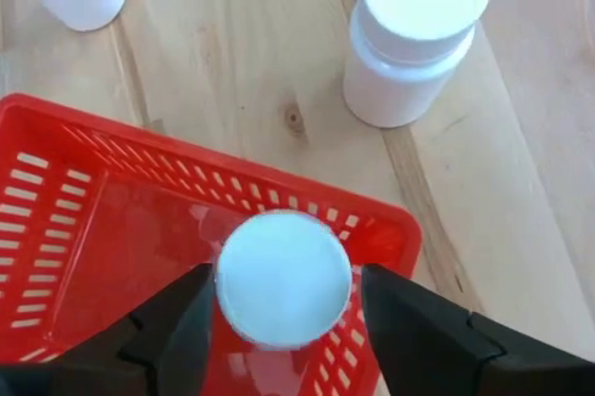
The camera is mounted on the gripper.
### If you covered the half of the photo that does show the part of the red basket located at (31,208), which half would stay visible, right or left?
right

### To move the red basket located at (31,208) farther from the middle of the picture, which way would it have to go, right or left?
left

